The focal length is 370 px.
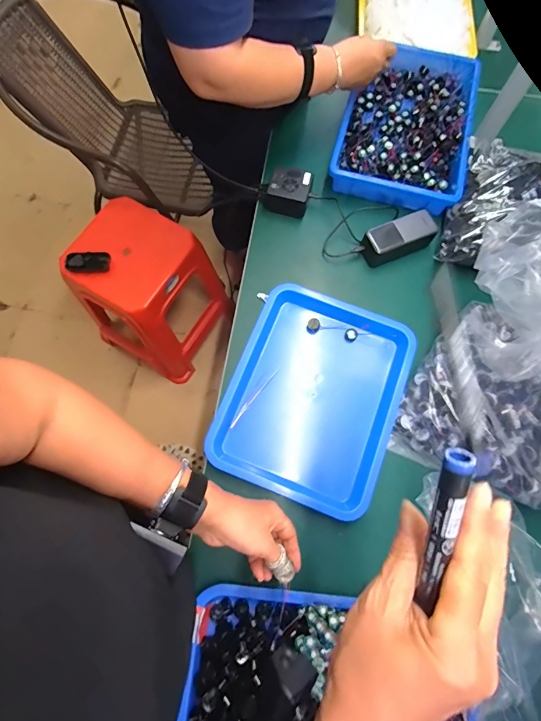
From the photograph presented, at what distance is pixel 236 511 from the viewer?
38.8 centimetres

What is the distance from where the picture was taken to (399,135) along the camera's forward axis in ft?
2.422

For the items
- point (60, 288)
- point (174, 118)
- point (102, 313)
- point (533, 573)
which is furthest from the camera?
point (60, 288)

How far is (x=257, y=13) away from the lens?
21.60 inches

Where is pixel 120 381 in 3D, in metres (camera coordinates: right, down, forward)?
(-0.561, 0.080, 1.369)

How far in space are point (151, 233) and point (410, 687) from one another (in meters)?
1.059

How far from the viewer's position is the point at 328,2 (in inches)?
24.88

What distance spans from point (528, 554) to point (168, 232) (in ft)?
3.351

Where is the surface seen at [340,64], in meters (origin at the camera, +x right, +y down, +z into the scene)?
(0.115, -0.487, 0.601)

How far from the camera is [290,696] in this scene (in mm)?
242

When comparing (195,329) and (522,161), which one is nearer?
(522,161)

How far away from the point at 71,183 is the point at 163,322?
1043 millimetres

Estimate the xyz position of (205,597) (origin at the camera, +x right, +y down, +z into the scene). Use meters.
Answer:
(-0.089, 0.323, 0.498)

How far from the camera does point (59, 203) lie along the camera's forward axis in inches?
64.05

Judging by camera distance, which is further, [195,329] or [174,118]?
[195,329]

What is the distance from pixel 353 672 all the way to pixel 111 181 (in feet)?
4.658

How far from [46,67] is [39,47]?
0.042 metres

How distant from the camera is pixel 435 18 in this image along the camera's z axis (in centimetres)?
86.0

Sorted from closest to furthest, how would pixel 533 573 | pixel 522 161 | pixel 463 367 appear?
pixel 463 367 < pixel 533 573 < pixel 522 161

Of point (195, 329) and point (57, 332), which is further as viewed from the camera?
point (57, 332)

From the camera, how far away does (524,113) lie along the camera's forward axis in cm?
85.4

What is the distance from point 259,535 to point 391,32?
114.2cm

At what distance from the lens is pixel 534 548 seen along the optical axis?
0.488m
